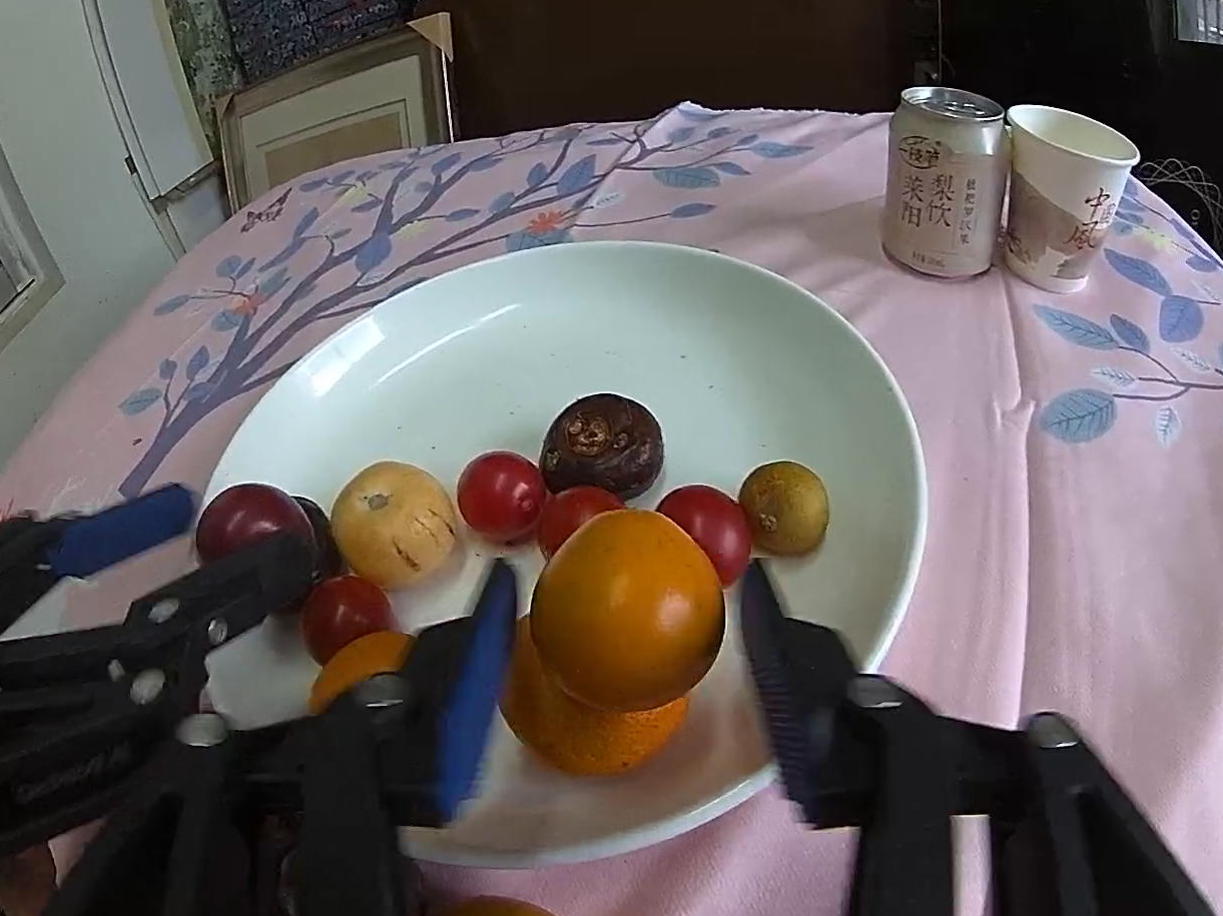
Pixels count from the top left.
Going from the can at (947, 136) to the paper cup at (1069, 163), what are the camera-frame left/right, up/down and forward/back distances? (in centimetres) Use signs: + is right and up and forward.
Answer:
[5.4, -1.4, -2.6]
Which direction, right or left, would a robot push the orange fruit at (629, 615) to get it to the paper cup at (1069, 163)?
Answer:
right
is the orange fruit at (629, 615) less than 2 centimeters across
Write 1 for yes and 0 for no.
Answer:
0
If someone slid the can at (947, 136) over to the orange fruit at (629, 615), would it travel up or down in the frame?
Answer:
down
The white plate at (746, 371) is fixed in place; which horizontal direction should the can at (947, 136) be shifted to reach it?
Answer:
left
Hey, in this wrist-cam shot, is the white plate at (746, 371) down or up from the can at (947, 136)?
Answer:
down
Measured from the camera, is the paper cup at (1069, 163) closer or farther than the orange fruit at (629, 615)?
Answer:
farther
